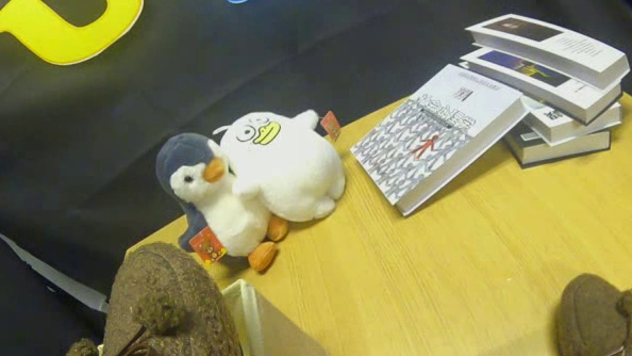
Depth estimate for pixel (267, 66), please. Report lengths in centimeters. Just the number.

73.9

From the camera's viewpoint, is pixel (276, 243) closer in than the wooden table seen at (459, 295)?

No.

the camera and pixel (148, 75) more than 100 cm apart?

No.

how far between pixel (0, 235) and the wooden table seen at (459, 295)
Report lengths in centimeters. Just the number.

112.8

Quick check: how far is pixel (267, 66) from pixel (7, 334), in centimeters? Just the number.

98.5

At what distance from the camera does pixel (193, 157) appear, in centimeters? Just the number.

44.5

